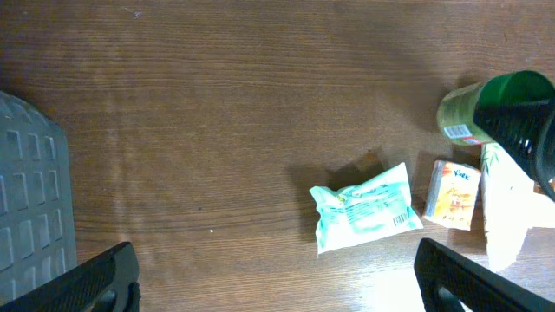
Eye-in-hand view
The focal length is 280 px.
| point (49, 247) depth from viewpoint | 250 mm |
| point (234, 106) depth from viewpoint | 328 mm |
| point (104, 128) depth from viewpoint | 310 mm |
